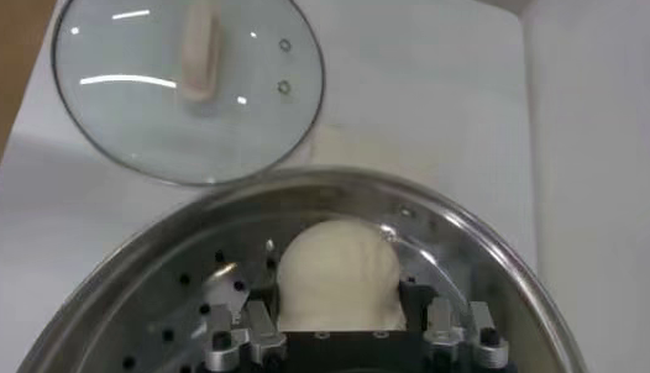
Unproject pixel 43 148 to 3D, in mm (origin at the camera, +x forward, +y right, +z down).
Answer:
(391, -272, -36)

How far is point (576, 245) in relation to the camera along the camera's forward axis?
18.67 inches

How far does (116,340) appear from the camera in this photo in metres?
0.223

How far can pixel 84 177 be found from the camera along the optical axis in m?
0.393

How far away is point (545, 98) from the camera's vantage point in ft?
1.847

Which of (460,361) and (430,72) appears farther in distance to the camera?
(430,72)

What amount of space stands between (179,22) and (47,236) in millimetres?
268

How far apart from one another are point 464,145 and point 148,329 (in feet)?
1.406

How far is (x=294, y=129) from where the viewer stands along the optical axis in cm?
46.6

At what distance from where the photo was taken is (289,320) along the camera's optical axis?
0.681 ft

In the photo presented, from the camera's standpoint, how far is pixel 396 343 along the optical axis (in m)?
0.155

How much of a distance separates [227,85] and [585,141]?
42.7cm

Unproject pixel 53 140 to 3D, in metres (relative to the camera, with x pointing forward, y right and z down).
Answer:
(0.395, -0.265, -0.045)

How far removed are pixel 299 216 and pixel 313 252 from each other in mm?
47

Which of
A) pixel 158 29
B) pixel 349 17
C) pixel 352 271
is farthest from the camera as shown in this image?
pixel 349 17

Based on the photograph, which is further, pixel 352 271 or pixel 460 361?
pixel 352 271

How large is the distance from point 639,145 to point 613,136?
0.107ft

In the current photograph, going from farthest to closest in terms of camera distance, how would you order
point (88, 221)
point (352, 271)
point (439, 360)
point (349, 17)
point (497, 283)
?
point (349, 17) > point (88, 221) > point (497, 283) > point (352, 271) > point (439, 360)

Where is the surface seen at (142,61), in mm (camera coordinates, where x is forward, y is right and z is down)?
(440, -196, -135)

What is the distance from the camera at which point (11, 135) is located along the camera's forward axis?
38.6 cm

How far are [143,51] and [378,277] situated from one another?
14.72 inches

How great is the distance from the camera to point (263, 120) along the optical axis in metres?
0.458

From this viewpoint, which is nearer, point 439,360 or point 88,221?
point 439,360
